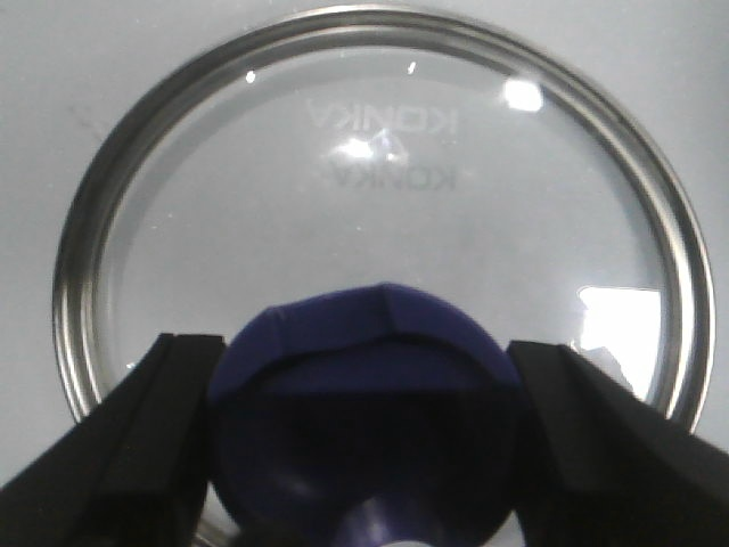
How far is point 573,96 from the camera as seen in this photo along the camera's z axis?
0.469 ft

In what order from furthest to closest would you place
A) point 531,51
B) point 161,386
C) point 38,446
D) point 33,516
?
point 38,446 > point 531,51 > point 161,386 > point 33,516

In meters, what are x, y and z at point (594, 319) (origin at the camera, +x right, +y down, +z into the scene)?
(0.063, 0.020, 0.154)

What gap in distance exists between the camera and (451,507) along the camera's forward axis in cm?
9.3

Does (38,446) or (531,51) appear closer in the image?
(531,51)

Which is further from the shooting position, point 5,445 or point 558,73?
point 5,445

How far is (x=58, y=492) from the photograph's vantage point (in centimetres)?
6.8

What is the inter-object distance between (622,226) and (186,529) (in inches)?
4.93

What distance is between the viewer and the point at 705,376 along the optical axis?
0.147m

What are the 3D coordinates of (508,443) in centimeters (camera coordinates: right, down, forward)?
(2.3, 3.2, 9.2)

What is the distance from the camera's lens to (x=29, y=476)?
7.0cm

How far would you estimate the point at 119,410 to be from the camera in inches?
3.26

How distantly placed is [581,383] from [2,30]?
0.556 feet

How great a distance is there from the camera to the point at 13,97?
0.157 meters

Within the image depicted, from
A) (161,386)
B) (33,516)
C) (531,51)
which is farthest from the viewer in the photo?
(531,51)

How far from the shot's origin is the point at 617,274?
15.2cm

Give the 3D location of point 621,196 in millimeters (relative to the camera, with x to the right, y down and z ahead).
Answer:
(67, -14, 148)

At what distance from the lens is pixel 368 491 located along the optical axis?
0.302 ft

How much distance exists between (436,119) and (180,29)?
0.072m

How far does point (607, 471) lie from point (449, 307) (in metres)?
0.033

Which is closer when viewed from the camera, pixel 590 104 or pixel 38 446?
pixel 590 104

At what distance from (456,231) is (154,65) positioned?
94 millimetres

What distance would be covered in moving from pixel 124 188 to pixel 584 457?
13.3cm
